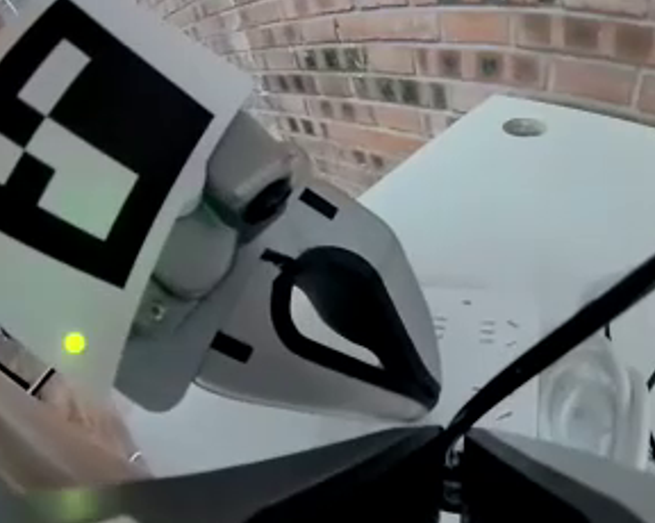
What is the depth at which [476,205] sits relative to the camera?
0.966 feet

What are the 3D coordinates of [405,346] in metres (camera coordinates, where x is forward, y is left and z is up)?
(0.146, -0.033, -0.038)

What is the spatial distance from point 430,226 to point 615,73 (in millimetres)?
326

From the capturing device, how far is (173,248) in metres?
0.11

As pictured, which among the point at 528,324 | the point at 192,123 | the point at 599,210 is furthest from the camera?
the point at 599,210

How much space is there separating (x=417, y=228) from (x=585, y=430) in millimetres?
219

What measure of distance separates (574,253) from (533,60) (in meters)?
0.33

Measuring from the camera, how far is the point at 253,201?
0.10 m

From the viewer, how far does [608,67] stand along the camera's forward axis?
0.961 ft

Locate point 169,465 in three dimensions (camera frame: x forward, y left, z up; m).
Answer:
(0.238, 0.123, -0.143)

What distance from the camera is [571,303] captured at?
0.19 m

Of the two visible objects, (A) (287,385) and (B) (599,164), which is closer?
(A) (287,385)

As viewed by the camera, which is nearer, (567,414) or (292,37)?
(567,414)

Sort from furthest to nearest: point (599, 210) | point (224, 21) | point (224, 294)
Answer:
point (224, 21)
point (599, 210)
point (224, 294)

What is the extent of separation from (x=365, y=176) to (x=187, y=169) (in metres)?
0.82

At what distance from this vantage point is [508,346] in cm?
16.6

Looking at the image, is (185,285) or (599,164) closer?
(185,285)

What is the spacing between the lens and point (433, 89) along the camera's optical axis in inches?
21.33

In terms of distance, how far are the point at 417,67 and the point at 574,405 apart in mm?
580

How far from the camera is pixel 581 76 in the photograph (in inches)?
12.98

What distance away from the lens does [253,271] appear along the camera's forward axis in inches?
4.97

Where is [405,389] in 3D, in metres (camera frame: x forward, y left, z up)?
(0.144, -0.032, -0.057)

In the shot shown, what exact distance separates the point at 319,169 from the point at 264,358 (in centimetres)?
94.9
